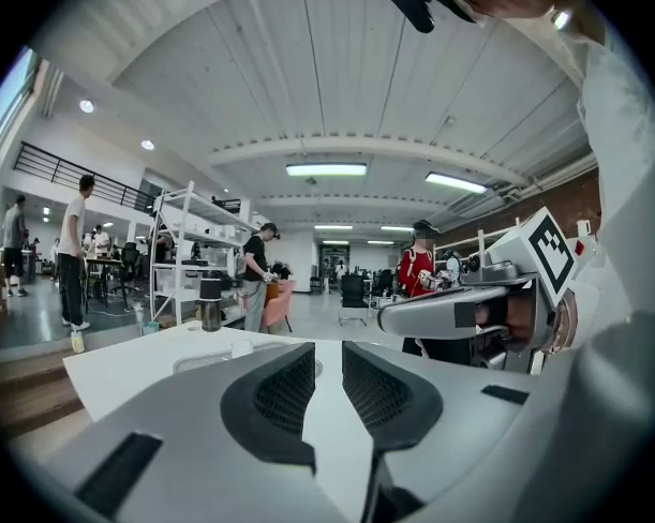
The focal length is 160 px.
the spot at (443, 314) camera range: 101 mm.
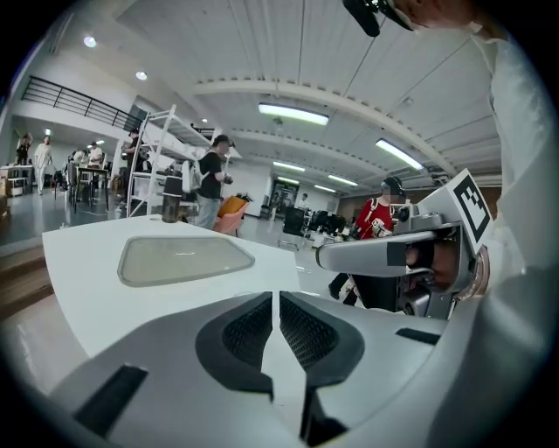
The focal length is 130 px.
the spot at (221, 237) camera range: 547 mm.
